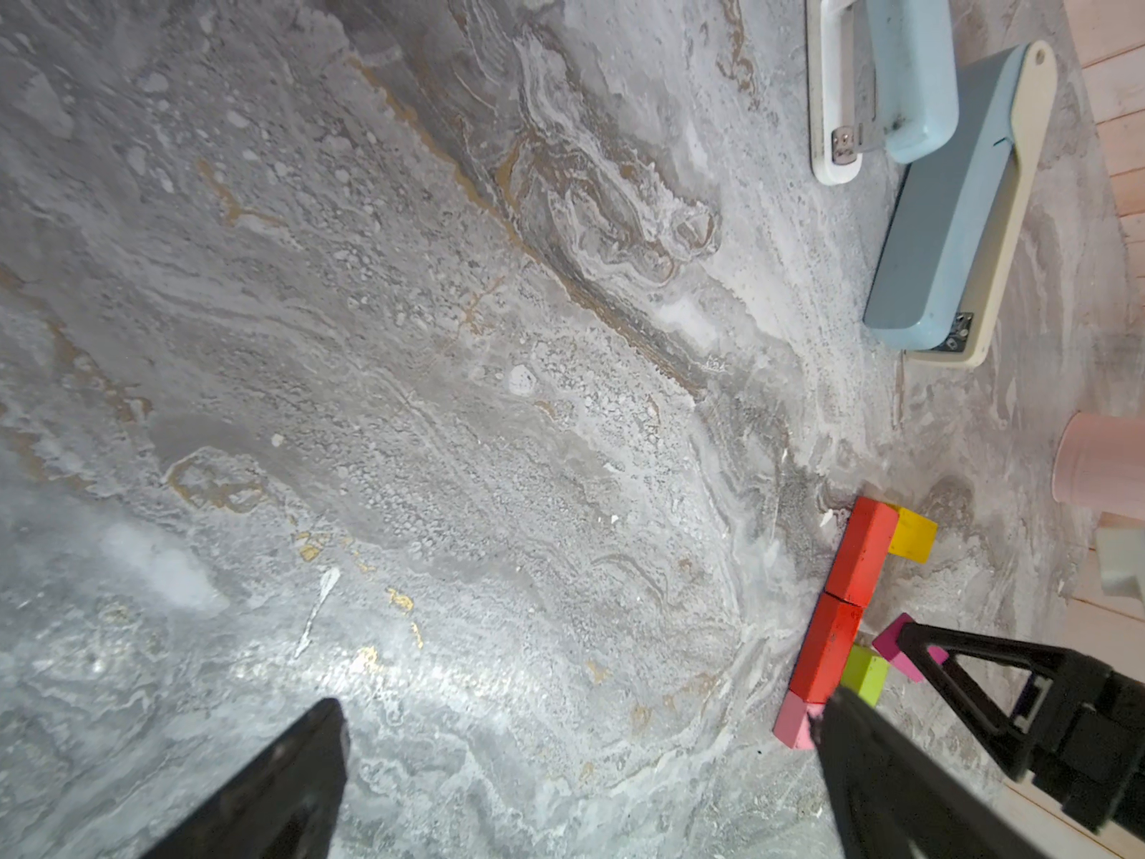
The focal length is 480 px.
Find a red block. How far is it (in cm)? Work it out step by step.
Pixel: (861, 556)
Endpoints: (845, 601), (880, 502)
Span in pixels = sqrt((880 - 845)**2 + (601 - 502)**2) = 105 px
Real span ~ 5.8 cm
Depth = focal length * real span / span in pixels = 480 * 5.8 / 105 = 26.5 cm
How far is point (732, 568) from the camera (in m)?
0.247
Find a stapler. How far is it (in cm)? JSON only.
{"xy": [880, 58], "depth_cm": 18.8}
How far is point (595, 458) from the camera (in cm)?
19.2
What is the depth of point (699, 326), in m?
0.208
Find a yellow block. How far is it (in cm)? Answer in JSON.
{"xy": [866, 666], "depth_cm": 31.6}
